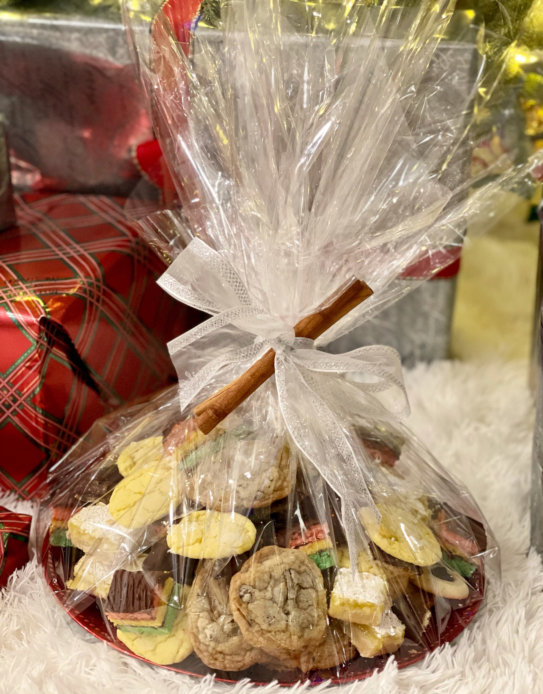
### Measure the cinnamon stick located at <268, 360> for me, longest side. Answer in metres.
0.158

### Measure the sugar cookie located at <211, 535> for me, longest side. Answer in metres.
0.062

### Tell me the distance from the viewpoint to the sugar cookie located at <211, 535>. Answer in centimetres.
68.7

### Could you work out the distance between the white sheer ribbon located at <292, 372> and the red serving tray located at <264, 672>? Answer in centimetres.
20.9

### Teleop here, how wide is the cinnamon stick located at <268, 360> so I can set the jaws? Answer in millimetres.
14

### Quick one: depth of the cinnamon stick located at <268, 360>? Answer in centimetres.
71.6

